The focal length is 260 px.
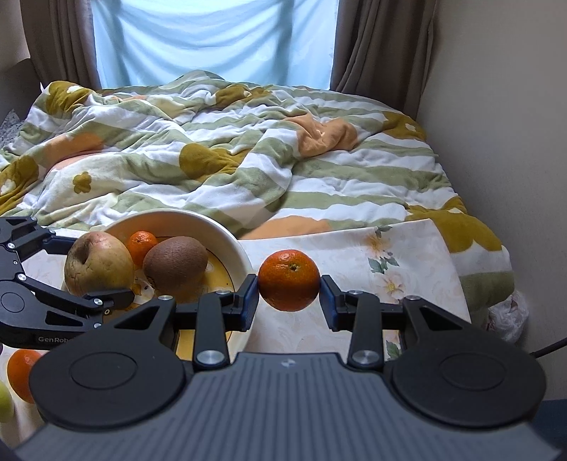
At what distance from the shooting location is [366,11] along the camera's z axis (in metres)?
0.834

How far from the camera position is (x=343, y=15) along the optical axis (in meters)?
0.891

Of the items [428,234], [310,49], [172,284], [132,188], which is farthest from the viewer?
[310,49]

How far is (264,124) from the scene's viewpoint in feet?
2.530

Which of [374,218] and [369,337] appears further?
[374,218]

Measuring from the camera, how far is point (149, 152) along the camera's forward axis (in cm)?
61.7

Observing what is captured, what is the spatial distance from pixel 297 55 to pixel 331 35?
21.0cm

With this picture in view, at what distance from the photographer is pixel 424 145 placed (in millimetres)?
774

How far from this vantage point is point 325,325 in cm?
22.3

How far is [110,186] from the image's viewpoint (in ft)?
1.853

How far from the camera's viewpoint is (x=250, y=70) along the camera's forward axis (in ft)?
3.916

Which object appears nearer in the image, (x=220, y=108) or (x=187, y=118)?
(x=187, y=118)

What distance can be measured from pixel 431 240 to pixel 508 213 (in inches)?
21.79

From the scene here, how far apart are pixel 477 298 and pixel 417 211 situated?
9.19 inches

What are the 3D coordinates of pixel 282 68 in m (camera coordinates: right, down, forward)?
(-0.019, -0.764, 1.200)

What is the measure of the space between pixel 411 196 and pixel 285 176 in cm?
32.4

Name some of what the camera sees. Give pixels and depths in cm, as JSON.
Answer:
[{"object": "mandarin", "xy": [289, 279], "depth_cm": 12.5}]

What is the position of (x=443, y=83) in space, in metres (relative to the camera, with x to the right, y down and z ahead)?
(0.639, -0.548, 0.840)
